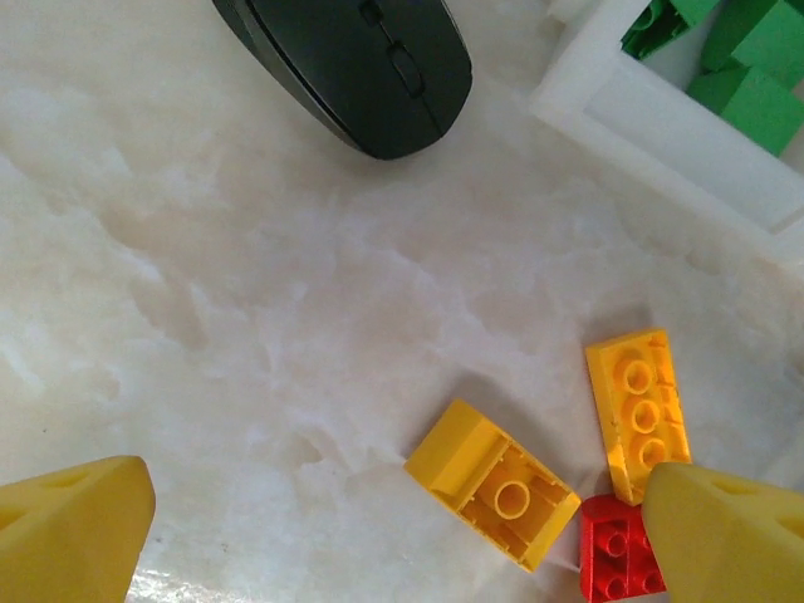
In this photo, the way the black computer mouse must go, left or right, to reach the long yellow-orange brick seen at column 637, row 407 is right.
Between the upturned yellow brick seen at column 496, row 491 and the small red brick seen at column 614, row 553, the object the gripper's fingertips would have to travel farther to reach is the small red brick.
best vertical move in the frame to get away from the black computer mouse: down
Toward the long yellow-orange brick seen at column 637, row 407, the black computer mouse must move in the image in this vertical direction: down.
